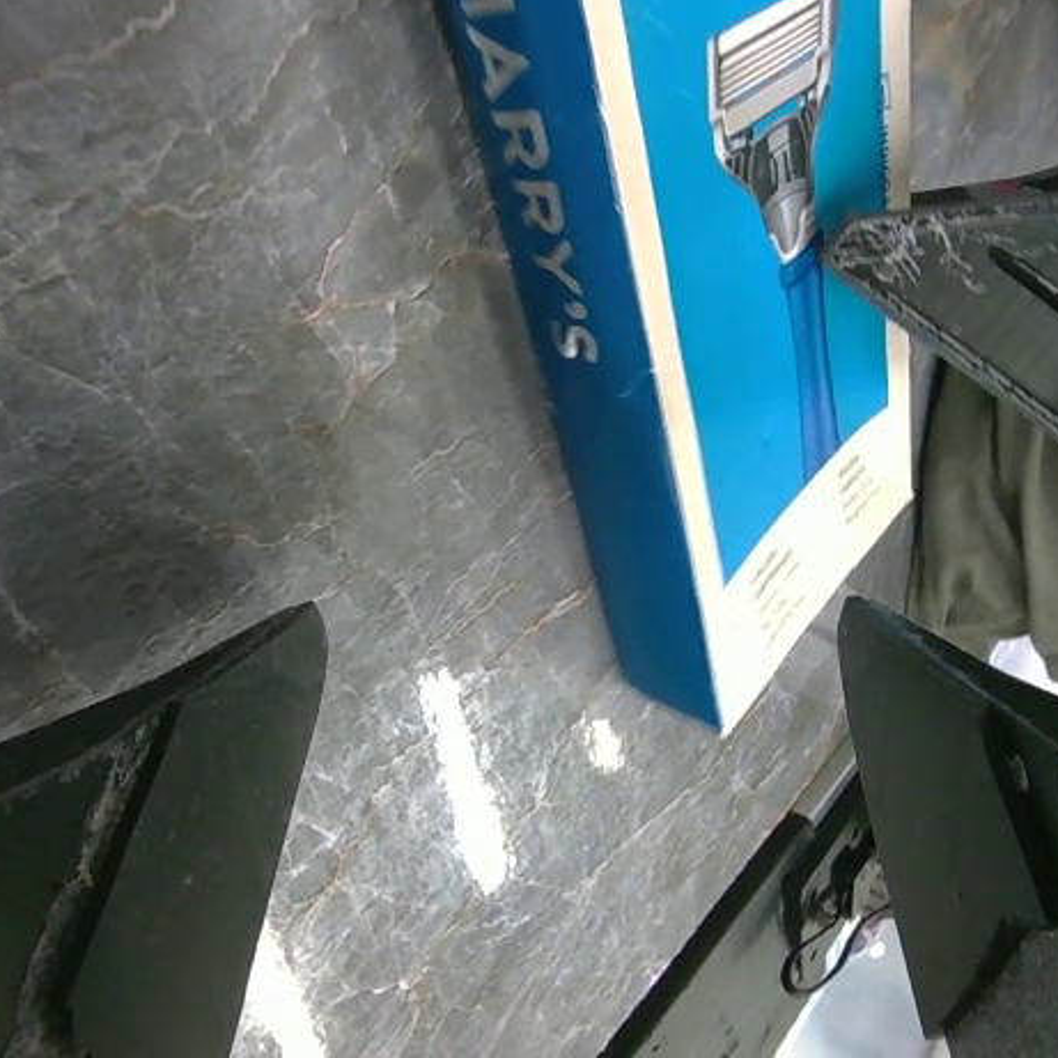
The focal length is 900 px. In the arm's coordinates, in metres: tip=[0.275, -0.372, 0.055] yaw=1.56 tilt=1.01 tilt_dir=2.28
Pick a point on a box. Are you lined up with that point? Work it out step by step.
Box: at (691, 115)
Where the gripper would land if lowered vertically: (403, 563)
Gap right in the image ≈ 0.043 m
Gap up in the image ≈ 0.082 m
Image right, in the arm's axes = (cos(yaw), sin(yaw)) = (cos(1.56), sin(1.56)) = (0.011, 1.000)
Image up, in the arm's axes = (-sin(yaw), cos(yaw)) = (-1.000, 0.011)
Move = gap right · image right + gap up · image up = 0.043 · (0.011, 1.000) + 0.082 · (-1.000, 0.011) = (-0.082, 0.044) m
Target = tip + move = (0.275, -0.372) + (-0.082, 0.044) = (0.193, -0.328) m
Distance to move = √((-0.082)² + 0.044²) = 0.093 m
Lined up (within 0.02 m)? 0.093 ≥ 0.02, so no
